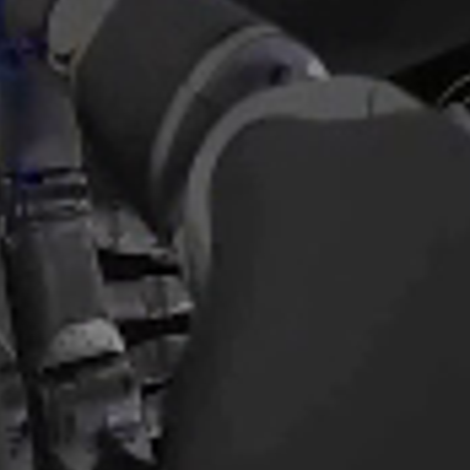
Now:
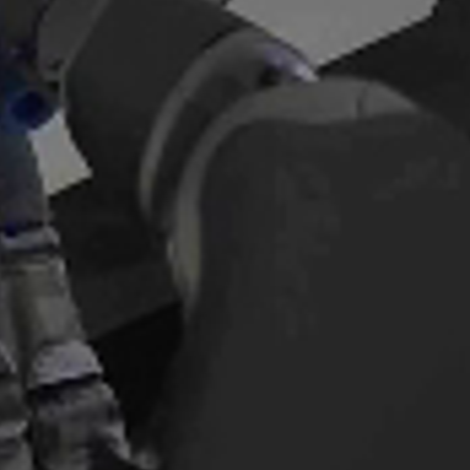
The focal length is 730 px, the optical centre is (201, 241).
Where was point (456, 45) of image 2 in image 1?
out of view
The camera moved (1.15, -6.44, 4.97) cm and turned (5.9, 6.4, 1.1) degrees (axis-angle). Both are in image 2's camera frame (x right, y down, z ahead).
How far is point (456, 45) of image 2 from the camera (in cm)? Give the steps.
In image 1: out of view, so can't triangulate
Depth: about 32.0 cm
